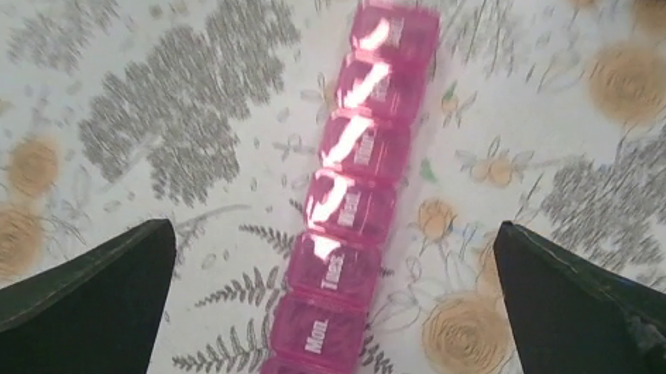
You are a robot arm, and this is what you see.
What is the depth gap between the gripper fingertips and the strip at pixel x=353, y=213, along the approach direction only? 2.4 inches or so.
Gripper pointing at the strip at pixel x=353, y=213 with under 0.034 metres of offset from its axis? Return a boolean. false
